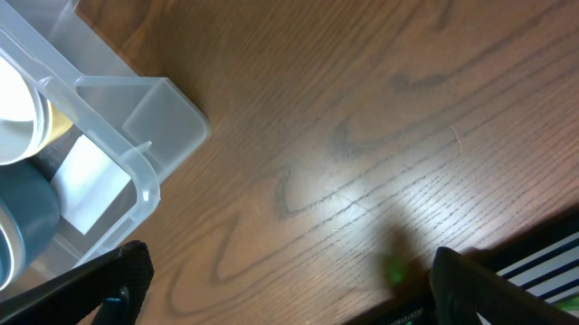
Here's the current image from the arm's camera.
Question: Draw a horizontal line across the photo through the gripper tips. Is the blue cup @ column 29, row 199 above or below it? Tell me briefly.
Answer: In the photo, the blue cup @ column 29, row 199 is above the gripper tips.

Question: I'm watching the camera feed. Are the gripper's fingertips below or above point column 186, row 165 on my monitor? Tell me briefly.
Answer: The gripper's fingertips appear below point column 186, row 165 in the shot.

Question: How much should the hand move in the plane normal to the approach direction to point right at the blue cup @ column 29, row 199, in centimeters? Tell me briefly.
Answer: It's 26.5 cm left and 8.8 cm down.

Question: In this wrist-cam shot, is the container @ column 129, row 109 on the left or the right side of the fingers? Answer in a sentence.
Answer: To center on the container @ column 129, row 109, the arm must translate left.

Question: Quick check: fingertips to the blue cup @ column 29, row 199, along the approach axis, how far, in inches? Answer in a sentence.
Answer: The approach-axis offset between the TCP and the blue cup @ column 29, row 199 is 7.1 in.

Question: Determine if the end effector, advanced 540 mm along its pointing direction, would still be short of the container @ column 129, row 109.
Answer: no

